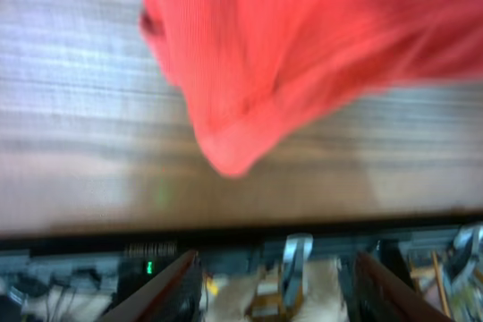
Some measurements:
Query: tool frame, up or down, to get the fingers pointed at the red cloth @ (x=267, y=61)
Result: up
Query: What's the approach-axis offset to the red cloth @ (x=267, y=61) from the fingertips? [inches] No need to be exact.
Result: ~4 inches
